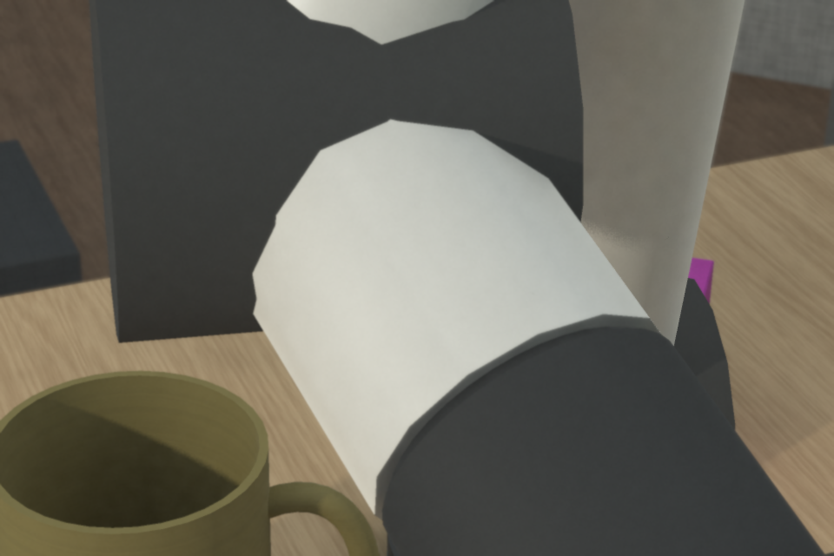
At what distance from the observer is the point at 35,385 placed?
2.975ft

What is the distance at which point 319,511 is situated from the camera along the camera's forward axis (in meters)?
0.68

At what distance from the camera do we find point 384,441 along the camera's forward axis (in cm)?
32.0

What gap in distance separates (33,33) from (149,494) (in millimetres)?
2854

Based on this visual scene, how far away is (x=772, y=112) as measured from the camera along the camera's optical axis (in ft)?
10.77

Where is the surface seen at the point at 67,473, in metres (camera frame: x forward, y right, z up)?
(0.719, -0.120, -0.067)

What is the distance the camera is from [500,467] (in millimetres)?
305

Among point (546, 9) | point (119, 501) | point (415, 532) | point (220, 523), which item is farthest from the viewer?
point (119, 501)

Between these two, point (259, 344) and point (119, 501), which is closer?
point (119, 501)

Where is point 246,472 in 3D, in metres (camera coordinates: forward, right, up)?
(0.706, -0.058, -0.065)

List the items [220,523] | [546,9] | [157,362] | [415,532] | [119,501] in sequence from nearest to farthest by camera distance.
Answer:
[415,532], [546,9], [220,523], [119,501], [157,362]

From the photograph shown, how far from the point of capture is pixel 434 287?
0.32 m

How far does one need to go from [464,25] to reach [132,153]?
0.06 metres

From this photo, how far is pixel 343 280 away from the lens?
1.073ft

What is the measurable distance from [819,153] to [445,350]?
0.83 meters

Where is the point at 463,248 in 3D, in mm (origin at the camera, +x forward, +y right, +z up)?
(322, 7, 4)

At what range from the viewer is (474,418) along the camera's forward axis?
30.9 centimetres

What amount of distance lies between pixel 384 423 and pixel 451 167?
43 mm

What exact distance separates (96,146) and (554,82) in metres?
2.85

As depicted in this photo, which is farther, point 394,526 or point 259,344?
point 259,344

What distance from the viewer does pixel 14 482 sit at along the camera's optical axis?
0.70 m

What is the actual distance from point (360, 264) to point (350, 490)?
1.728 ft

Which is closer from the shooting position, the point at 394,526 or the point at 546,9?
the point at 394,526
